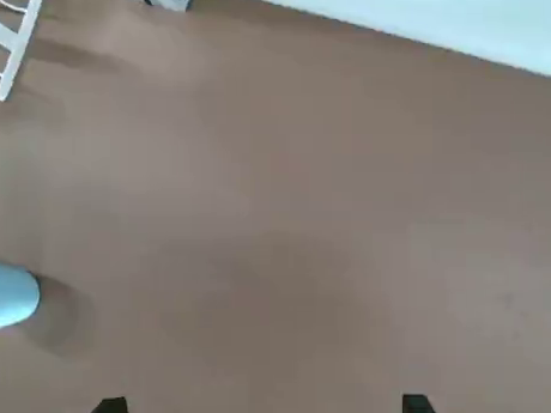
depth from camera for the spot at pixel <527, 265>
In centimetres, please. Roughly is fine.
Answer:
42
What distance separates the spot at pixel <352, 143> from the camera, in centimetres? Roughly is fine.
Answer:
46
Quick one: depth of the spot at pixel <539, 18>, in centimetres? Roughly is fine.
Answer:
44
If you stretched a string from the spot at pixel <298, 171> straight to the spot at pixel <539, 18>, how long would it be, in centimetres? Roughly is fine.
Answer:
27
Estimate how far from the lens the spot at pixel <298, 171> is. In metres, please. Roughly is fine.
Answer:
0.47
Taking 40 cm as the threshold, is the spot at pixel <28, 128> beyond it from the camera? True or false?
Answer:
true
